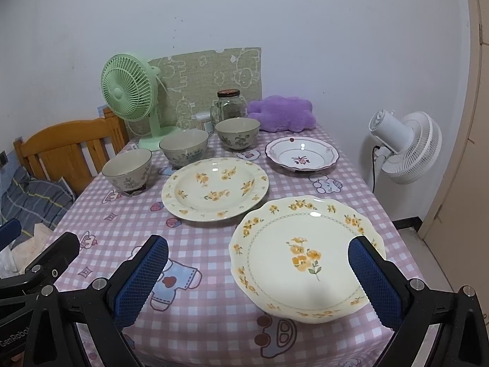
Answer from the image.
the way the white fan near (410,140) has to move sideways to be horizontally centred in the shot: left.
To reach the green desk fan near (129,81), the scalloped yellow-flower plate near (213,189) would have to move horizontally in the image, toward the left.
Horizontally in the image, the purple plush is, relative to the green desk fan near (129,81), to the right.
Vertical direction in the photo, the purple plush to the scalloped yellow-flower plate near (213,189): down.
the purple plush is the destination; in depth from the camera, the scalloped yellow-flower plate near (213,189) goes farther
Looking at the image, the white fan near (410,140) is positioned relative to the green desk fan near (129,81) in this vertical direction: down.
